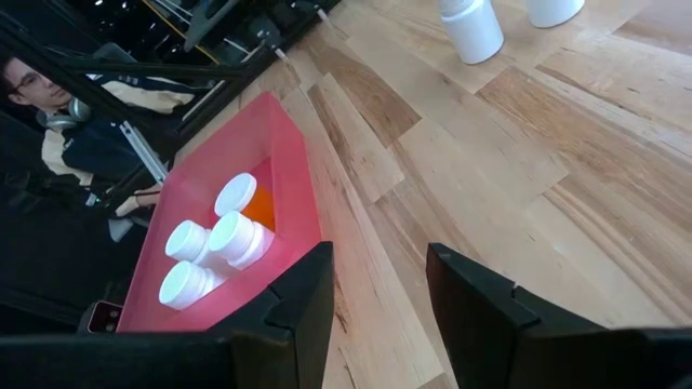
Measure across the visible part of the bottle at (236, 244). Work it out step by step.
True size ≈ 3.5 cm
Edge pixels: (226, 258), (253, 222)
Size in the image = √((253 − 226)² + (258 − 222)²) = 45 px
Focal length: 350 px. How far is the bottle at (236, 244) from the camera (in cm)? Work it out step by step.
Depth = focal length × true size ÷ size in the image = 350 × 3.5 ÷ 45 = 27.2 cm
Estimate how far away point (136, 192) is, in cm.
81.0
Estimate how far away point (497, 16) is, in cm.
34.4
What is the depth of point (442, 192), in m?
0.263
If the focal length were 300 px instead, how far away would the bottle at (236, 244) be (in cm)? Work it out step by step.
Depth = focal length × true size ÷ size in the image = 300 × 3.5 ÷ 45 = 23.3 cm
